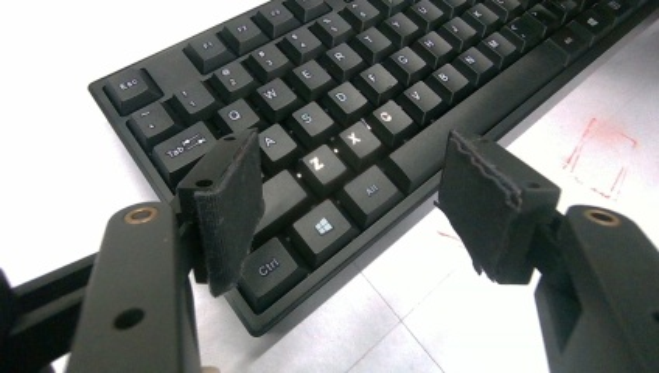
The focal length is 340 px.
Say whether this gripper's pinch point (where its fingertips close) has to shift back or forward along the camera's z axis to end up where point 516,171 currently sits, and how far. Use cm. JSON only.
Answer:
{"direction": "back", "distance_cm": 2.9}

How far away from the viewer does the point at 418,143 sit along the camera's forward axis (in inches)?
5.52

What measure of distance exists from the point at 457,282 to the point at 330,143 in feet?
0.249

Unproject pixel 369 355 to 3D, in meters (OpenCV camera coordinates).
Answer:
(0.014, 0.060, 0.120)

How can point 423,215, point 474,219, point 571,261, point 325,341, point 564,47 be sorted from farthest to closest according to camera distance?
1. point 564,47
2. point 423,215
3. point 325,341
4. point 474,219
5. point 571,261

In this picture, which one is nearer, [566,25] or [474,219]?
[474,219]

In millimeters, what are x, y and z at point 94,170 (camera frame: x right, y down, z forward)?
(-102, -7, 145)

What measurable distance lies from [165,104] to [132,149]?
2.3cm

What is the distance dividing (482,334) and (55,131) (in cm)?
20.1

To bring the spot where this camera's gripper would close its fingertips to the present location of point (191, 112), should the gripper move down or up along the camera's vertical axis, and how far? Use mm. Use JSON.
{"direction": "up", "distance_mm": 25}

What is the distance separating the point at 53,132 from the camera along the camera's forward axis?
152 millimetres

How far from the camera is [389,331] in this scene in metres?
0.124

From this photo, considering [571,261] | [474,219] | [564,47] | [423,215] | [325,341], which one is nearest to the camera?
[571,261]

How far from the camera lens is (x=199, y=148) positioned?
5.12 inches

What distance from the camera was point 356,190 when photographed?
0.129 m

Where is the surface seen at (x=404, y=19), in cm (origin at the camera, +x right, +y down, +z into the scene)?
(3.8, -8.4, 16.9)

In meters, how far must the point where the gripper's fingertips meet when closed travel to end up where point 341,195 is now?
0.024

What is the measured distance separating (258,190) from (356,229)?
0.040m

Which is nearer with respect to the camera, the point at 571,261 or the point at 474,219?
the point at 571,261

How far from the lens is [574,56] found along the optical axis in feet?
0.563

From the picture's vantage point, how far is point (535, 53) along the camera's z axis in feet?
0.552

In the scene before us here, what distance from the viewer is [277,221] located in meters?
0.122

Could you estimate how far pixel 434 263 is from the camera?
13.7 centimetres

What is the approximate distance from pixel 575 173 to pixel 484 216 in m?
0.113

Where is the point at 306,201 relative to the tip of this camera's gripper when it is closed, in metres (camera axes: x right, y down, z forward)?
(-0.013, 0.010, 0.019)

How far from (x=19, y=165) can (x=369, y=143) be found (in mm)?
150

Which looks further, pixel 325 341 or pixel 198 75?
pixel 198 75
